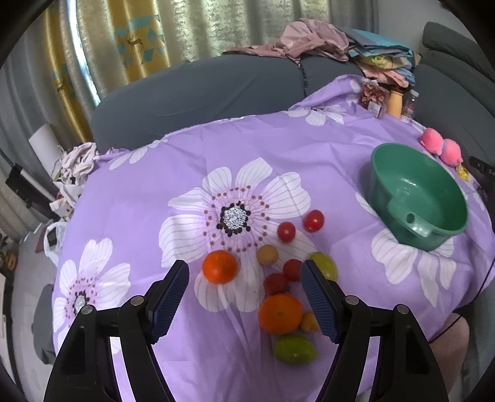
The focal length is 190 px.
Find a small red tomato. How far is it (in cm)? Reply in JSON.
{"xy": [292, 269], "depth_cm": 20.5}
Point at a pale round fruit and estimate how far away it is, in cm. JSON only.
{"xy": [267, 254], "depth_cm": 22.7}
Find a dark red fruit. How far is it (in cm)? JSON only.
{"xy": [274, 283], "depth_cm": 19.7}
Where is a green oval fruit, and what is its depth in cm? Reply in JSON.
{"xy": [325, 264], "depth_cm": 19.3}
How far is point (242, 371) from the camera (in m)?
0.140
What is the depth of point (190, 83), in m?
0.473
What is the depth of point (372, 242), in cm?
20.6
